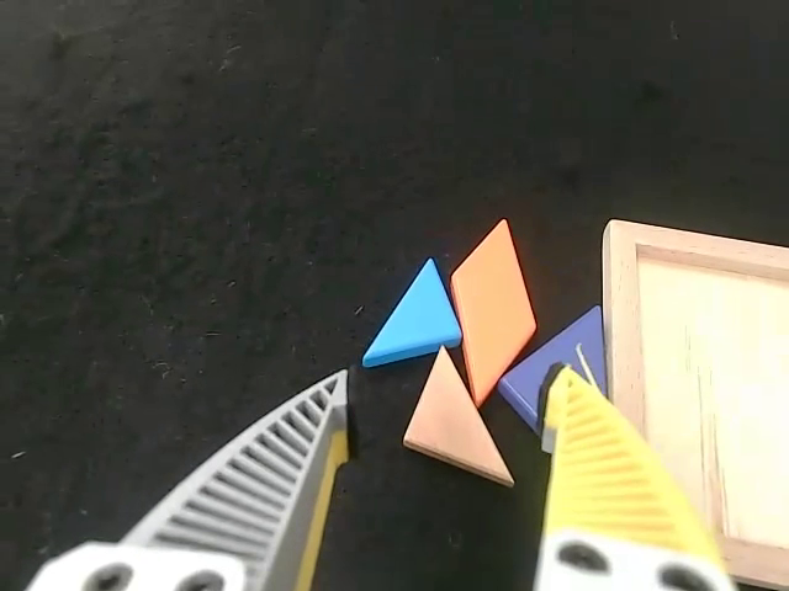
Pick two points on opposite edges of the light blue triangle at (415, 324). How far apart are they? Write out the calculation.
Real span ≈ 2.3 cm
Edges: (393, 309), (449, 346)
Apparent span = √((449 - 393)² + (346 - 309)²) = 67 px
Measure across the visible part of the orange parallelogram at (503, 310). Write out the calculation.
Real span ≈ 2.5 cm
Edges: (458, 319), (530, 305)
Apparent span = √((530 - 458)² + (319 - 305)²) = 73 px
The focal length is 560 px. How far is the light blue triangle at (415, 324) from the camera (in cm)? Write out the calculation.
Depth = focal length · real span / apparent span = 560 · 2.3 / 67 = 19.2 cm
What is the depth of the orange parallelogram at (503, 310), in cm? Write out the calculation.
Depth = focal length · real span / apparent span = 560 · 2.5 / 73 = 19.2 cm
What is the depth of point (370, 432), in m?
0.18
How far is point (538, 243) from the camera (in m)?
0.22
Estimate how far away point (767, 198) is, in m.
0.23
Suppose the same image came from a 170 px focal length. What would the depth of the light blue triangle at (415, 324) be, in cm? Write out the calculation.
Depth = focal length · real span / apparent span = 170 · 2.3 / 67 = 5.8 cm
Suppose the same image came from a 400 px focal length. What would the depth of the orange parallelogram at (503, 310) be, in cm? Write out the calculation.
Depth = focal length · real span / apparent span = 400 · 2.5 / 73 = 13.7 cm
